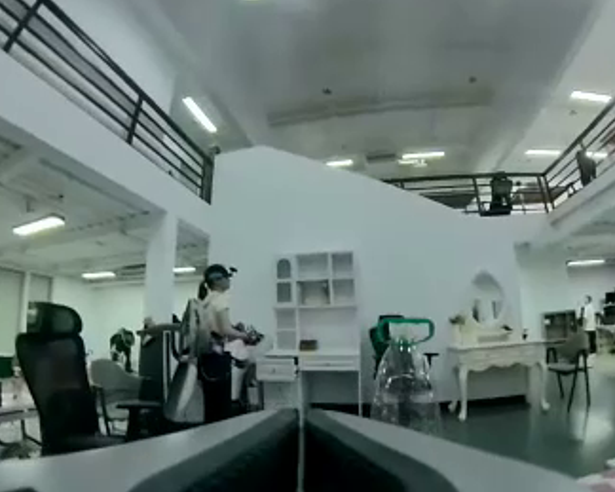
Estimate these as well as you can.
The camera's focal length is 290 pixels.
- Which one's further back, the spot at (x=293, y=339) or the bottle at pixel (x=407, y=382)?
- The spot at (x=293, y=339).
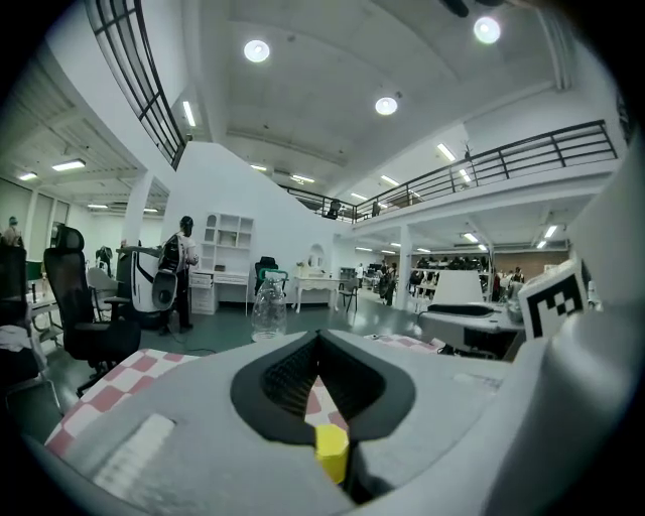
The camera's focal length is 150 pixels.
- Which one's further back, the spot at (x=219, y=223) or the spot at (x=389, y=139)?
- The spot at (x=389, y=139).
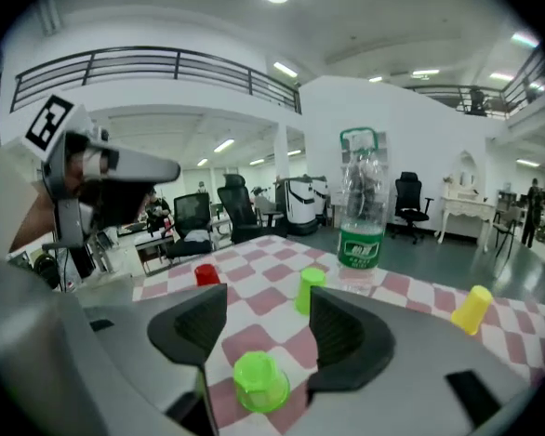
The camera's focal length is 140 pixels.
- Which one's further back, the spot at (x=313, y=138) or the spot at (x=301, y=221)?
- The spot at (x=313, y=138).
